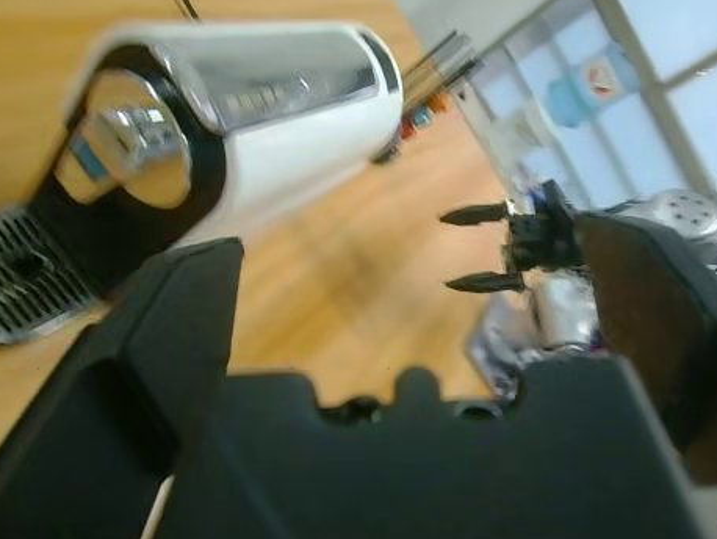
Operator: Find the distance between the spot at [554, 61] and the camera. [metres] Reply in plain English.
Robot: It's about 2.15 m away.
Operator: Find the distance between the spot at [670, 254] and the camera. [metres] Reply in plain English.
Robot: It's about 0.08 m away.
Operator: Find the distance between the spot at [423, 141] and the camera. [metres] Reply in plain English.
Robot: It's about 0.84 m away.
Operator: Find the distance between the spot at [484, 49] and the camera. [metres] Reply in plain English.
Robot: It's about 2.21 m away.
